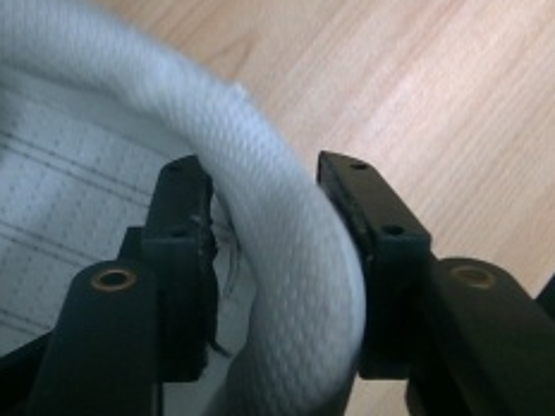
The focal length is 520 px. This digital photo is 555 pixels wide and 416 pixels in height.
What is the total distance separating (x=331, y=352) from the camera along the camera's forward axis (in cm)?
7.4

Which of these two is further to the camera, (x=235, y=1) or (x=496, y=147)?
(x=496, y=147)

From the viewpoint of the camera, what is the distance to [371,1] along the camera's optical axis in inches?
6.04

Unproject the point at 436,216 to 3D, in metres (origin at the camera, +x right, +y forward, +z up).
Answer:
(0.049, 0.167, -0.003)

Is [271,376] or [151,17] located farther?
[151,17]

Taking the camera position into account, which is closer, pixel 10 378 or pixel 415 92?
pixel 10 378

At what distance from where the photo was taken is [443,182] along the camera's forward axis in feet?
0.55

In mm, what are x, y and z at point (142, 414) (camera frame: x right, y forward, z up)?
(-14, 52, -21)

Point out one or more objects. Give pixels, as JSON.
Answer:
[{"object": "padded heel collar", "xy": [295, 278]}]

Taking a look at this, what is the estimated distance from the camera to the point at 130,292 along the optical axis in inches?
2.82

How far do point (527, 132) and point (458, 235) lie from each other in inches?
1.57

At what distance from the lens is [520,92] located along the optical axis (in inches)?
6.71

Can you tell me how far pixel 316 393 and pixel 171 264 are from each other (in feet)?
0.09

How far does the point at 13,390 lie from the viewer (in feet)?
0.21

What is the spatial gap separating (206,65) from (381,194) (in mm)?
71

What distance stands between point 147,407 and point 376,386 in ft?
0.42

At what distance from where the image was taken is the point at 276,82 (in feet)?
0.49

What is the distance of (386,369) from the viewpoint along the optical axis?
8.7 centimetres
